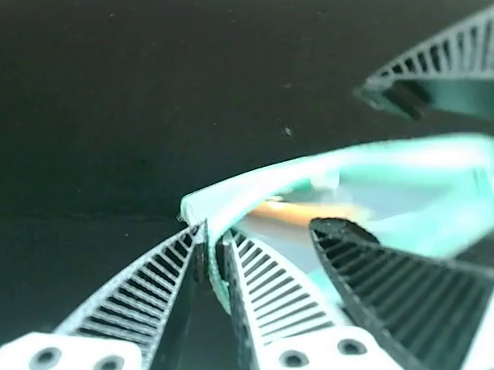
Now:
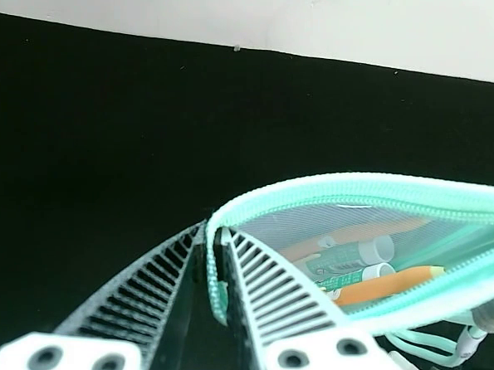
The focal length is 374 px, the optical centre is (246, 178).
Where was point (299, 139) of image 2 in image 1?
[216, 33]
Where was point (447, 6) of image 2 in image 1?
out of view
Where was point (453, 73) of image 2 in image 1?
out of view
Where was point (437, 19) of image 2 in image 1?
out of view
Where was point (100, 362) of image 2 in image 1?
on the gripper
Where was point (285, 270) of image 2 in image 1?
on the gripper
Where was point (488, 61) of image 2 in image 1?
out of view
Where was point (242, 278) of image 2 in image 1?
on the gripper
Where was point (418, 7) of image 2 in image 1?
out of view
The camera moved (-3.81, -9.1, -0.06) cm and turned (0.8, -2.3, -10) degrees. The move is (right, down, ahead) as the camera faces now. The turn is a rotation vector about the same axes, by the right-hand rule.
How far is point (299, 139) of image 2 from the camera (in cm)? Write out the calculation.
Match in image 1: (216, 33)
Lens distortion: small
Corrected for the turn = (216, 33) rotated by (-0.8, 2.3, 10) degrees = (256, 37)
Parallax in y = 37 - 139 = -102 px
Pixels from centre = 37 - 178 = -141 px
Depth = (focal length * move down - pixels from centre * move ahead) / parallax = (374 * (-9.1) - (-141) * (-0.06)) / (-102) = (-3403.4 - 8.46) / (-102) = -3411.86 / (-102) = 33.4 cm
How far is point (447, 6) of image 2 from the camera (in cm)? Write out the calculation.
Match in image 1: out of view, so can't triangulate
Estimated depth ≈ 36.8 cm
